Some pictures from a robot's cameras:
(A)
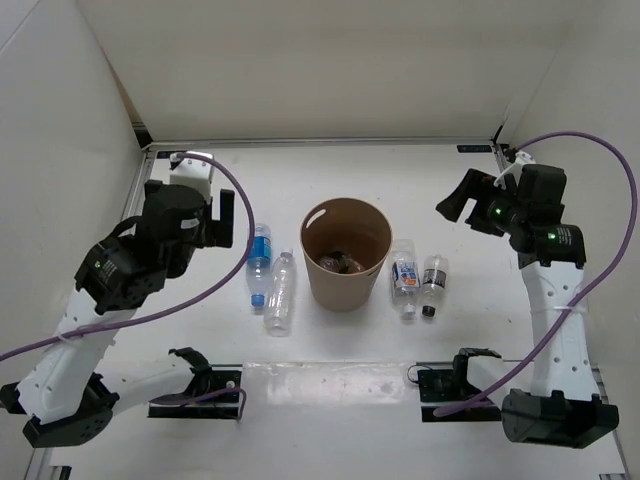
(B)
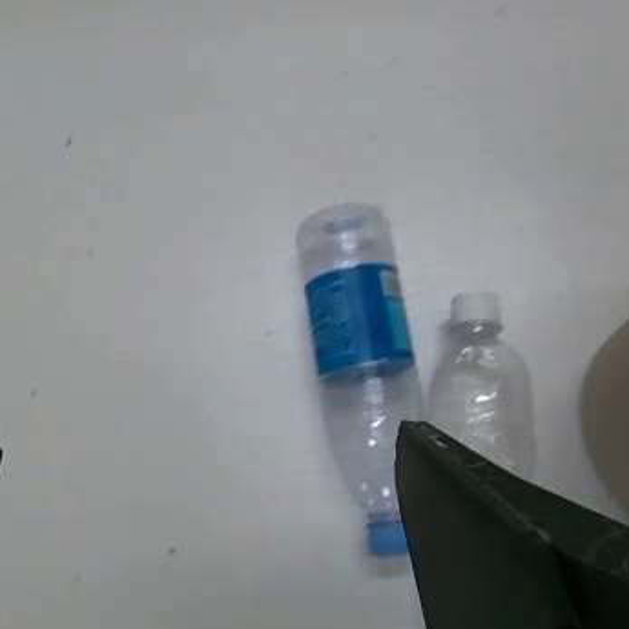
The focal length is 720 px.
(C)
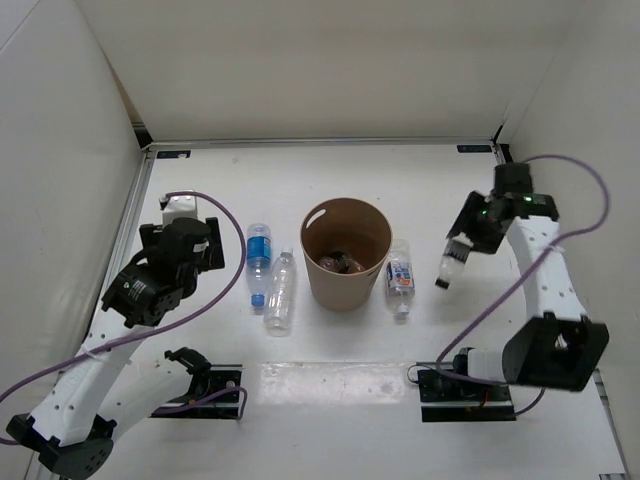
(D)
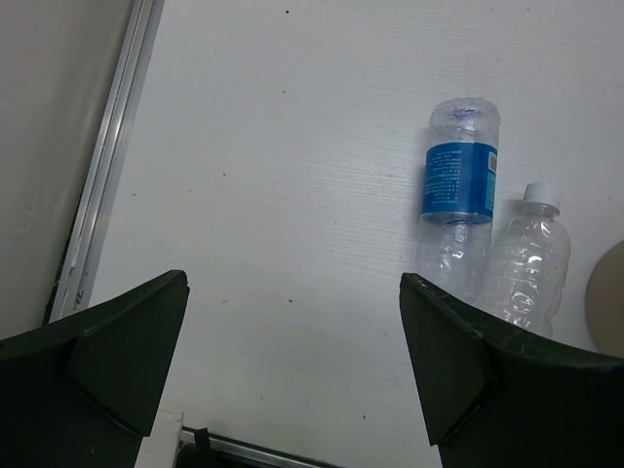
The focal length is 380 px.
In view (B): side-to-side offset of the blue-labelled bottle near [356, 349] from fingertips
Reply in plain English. The lateral move that lines the hand up with the blue-labelled bottle near [356, 349] is 0.089 meters to the right.
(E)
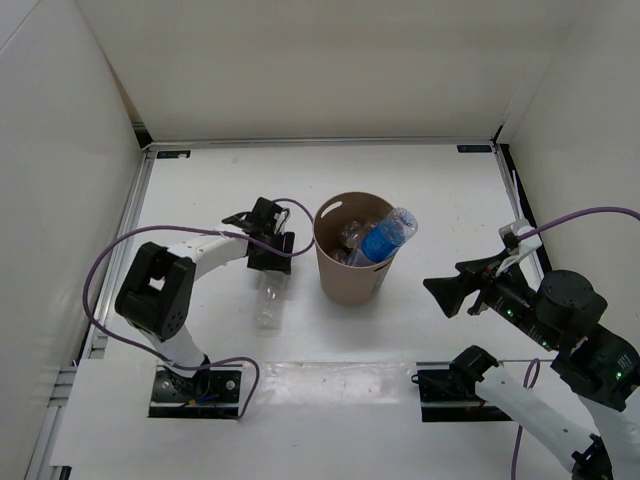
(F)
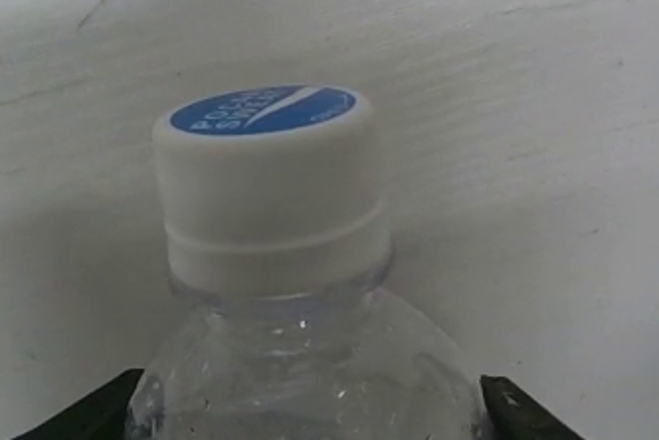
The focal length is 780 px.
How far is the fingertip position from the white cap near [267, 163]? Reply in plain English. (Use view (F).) Measured from the fingertips, the white cap near [267, 163] is 0.057 meters away.
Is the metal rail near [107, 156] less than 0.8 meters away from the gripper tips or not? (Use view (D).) Yes.
